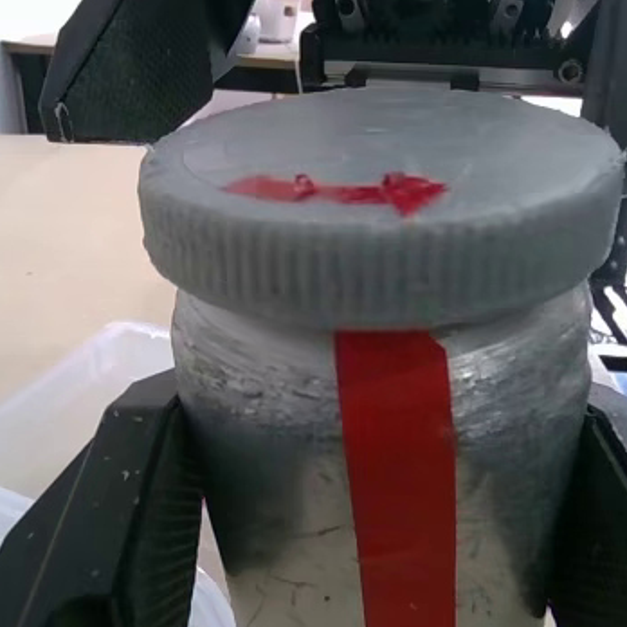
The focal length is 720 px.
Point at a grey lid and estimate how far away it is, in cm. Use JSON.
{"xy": [519, 227], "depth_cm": 5.9}
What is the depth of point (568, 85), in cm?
14.5
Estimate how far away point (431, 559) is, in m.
0.070
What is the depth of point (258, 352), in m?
0.066
